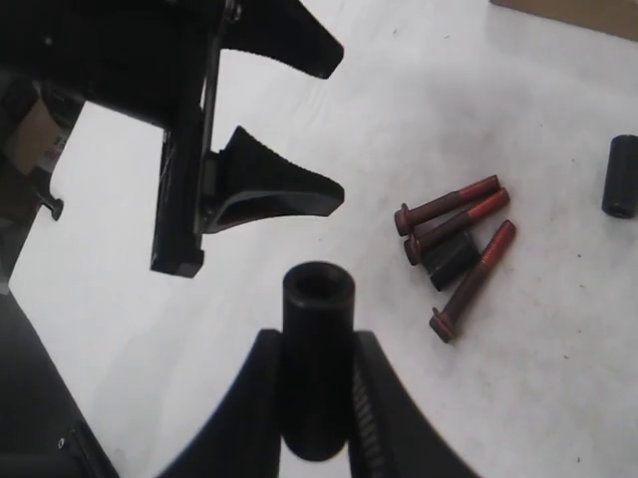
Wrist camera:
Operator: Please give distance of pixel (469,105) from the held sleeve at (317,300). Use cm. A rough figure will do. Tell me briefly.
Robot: Measured point to point, pixel (469,105) and the held sleeve at (317,300) are 28 centimeters apart.
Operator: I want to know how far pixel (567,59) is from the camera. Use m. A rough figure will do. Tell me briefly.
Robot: Along the camera's viewing axis, pixel (567,59) is 0.31 meters out.
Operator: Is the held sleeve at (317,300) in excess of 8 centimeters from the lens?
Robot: Yep
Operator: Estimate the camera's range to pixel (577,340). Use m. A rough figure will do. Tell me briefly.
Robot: Seen from the camera, pixel (577,340) lies at a depth of 0.27 meters.
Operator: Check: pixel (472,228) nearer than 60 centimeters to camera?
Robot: Yep
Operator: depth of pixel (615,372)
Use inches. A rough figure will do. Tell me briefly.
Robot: The camera sees pixel (615,372) at a depth of 10 inches.
